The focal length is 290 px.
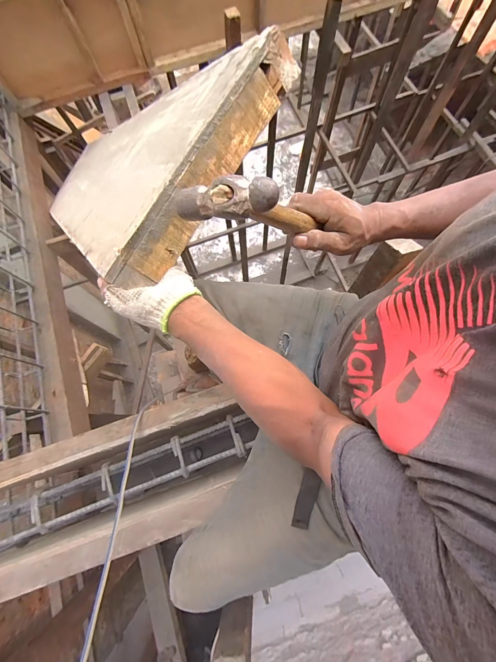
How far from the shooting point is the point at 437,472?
0.549ft

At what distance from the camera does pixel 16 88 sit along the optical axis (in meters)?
1.31

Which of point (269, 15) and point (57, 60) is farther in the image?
point (269, 15)

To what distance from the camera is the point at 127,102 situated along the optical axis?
1391 mm

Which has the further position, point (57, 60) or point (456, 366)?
point (57, 60)

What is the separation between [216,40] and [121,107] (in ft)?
1.87

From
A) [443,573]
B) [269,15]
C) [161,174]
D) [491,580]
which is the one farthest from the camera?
[269,15]

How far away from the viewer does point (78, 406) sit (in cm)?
104.9

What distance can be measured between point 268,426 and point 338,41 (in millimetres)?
1945

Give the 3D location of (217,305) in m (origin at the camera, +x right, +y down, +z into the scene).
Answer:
(-0.058, -0.049, 0.568)

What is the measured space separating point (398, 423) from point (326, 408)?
0.440ft

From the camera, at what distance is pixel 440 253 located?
9.80 inches

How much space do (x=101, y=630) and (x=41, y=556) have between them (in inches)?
82.77

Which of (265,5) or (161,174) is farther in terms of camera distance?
(265,5)

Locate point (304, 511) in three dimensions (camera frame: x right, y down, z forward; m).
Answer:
(0.080, 0.255, 0.415)

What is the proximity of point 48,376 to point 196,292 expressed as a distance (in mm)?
904

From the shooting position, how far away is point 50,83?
133.7 centimetres

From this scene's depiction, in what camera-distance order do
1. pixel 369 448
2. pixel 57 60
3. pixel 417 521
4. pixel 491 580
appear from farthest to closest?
pixel 57 60 > pixel 369 448 > pixel 417 521 > pixel 491 580

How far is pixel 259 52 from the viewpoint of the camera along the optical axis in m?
0.39

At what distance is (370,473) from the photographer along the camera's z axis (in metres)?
0.22

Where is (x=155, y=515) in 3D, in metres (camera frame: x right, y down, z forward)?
(-0.173, 0.344, 0.549)

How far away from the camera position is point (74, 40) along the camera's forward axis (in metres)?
1.24

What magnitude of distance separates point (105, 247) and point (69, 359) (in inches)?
32.42
